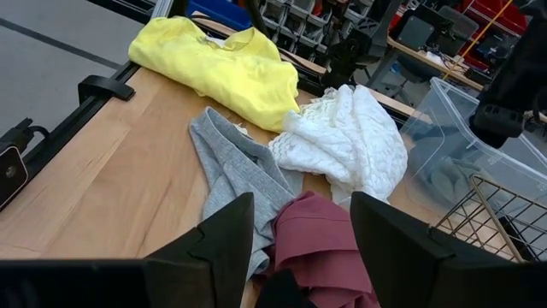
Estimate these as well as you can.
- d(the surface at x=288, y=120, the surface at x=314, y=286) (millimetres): 241
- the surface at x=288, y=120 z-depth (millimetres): 419
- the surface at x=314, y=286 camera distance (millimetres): 251
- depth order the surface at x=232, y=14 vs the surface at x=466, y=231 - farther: surface at x=232, y=14
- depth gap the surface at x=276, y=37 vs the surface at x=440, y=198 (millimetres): 1577
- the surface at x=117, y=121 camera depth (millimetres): 337
